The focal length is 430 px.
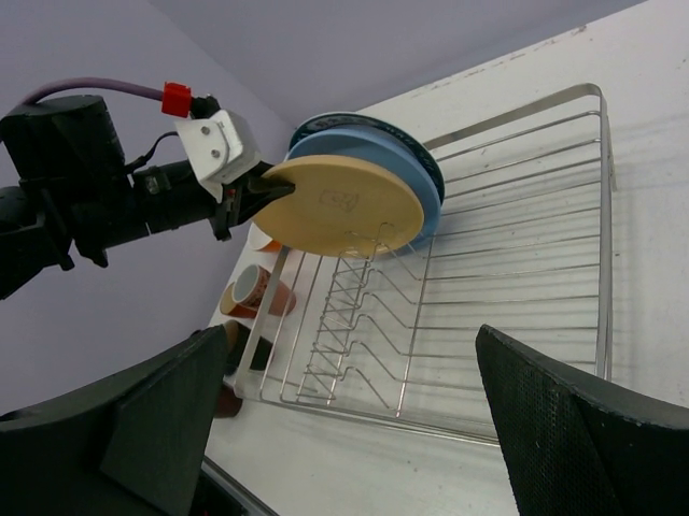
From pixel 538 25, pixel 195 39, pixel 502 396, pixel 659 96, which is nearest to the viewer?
pixel 502 396

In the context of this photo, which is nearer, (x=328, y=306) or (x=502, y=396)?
(x=502, y=396)

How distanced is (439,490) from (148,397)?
37.8cm

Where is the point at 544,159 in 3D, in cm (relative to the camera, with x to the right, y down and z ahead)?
(22.2, -12.2, 49.0)

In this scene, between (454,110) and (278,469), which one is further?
(454,110)

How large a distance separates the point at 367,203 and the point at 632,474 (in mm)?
426

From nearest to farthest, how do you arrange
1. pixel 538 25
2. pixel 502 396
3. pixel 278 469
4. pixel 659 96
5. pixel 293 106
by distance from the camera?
pixel 502 396
pixel 659 96
pixel 278 469
pixel 538 25
pixel 293 106

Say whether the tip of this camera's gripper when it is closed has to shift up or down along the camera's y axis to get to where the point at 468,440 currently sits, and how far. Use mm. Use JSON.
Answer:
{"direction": "down", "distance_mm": 144}

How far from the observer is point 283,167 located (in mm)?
424

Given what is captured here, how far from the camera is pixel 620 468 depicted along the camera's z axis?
6.6cm

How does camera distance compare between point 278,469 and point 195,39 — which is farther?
point 195,39

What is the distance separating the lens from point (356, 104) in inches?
35.92

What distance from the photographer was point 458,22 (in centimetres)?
65.1

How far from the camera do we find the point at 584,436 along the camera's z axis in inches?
3.02

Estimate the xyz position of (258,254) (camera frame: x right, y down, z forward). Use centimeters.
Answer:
(-19.2, -2.1, 86.7)

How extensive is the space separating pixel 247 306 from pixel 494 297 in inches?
14.97

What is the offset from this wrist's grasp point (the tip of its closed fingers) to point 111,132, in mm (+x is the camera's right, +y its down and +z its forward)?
(-186, -120, 175)

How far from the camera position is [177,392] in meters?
0.11

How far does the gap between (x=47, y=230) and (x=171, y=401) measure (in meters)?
0.30

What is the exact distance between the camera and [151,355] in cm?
84.9

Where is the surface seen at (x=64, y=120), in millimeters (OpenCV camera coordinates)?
(-206, -103, 298)

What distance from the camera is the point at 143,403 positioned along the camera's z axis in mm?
90

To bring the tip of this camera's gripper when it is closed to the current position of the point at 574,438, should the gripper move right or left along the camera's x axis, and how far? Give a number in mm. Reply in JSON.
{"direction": "right", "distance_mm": 44}

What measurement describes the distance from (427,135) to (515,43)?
19.1 centimetres

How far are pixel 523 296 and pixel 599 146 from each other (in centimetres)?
18.4

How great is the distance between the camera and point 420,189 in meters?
0.46

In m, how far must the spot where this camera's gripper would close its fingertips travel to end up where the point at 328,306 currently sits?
0.49
